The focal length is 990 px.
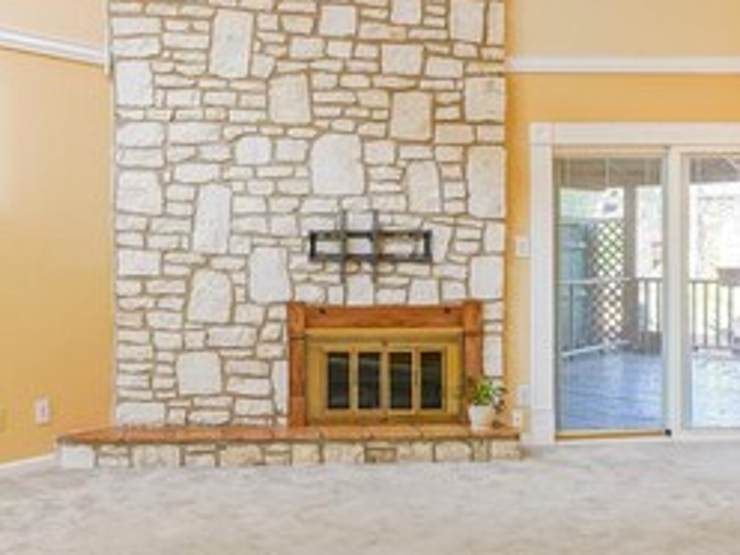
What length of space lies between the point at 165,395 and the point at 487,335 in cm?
202

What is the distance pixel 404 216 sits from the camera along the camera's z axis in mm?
6201

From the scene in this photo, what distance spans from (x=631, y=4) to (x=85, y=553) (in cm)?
475

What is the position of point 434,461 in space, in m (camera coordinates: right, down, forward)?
(0.34, 1.04, 5.91)

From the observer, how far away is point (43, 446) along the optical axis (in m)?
5.45

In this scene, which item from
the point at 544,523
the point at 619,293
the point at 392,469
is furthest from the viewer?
the point at 619,293

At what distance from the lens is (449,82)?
626 cm

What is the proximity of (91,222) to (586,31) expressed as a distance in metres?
3.37

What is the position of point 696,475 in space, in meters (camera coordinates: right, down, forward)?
(1.72, 1.05, 5.74)

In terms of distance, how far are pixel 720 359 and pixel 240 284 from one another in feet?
10.4

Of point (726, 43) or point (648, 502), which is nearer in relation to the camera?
point (648, 502)

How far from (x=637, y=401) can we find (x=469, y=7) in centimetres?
274

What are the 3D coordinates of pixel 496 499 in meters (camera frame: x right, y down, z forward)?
(0.60, 1.08, 5.11)

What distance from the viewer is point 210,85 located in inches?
231

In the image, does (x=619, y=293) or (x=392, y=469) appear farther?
(x=619, y=293)

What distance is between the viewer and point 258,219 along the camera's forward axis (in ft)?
19.6

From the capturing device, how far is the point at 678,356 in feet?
22.1

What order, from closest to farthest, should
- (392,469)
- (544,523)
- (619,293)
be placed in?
(544,523), (392,469), (619,293)

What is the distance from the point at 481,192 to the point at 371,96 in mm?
913

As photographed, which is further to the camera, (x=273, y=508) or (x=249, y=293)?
(x=249, y=293)

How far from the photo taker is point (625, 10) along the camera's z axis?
6531 millimetres

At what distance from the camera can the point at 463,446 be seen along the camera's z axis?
597 centimetres

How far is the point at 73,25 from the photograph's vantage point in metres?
5.48
